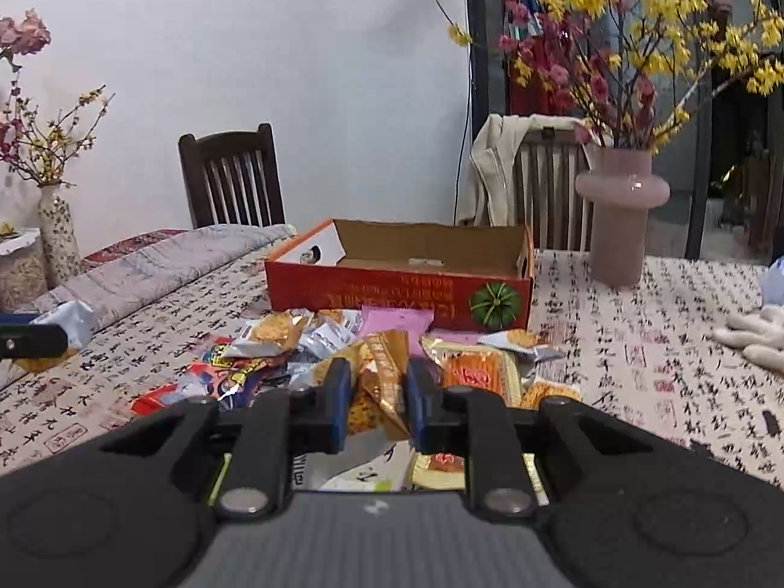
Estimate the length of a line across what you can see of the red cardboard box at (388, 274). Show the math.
Physical size ≈ 32.0 cm
Edge pixels: (265, 270), (532, 280)
Size in pixels = sqrt((532 - 265)^2 + (280 - 270)^2) = 267 px
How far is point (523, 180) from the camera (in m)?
1.380
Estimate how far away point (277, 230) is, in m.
0.937
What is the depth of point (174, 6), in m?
0.977
